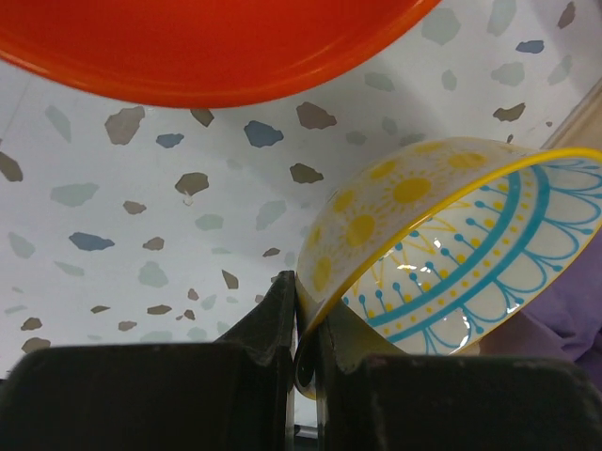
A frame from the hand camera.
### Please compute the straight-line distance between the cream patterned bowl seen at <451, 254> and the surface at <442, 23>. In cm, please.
10.4

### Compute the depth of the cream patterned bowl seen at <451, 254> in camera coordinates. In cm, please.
16.6

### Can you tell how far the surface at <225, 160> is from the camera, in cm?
17.8

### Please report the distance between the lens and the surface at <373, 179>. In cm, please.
10.1

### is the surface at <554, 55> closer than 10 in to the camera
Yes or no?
Yes.

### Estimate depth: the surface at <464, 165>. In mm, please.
86

